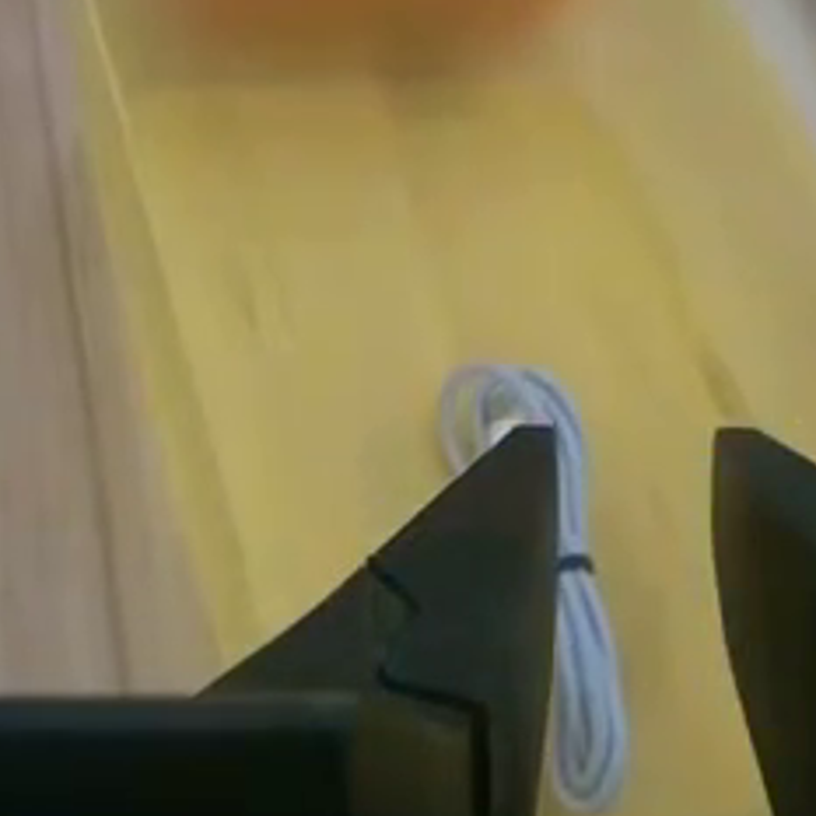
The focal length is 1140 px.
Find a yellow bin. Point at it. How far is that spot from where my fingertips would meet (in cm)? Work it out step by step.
Where the fingertips would meet: pixel (642, 468), depth ≈ 10.9 cm
Yellow bin: pixel (450, 148), depth ≈ 36.3 cm
Forward = object depth − fingertip depth = 36.3 − 10.9 = 25.4 cm
Right of the fingertips ≈ -3.7 cm
Down from the fingertips ≈ -5.9 cm
Total distance = √(forward² + right² + down²) = √(25.4² + (-3.7)² + (-5.9)²) = 26.3 cm
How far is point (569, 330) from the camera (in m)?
0.34
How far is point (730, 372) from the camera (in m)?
0.35
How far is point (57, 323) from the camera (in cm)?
28.2
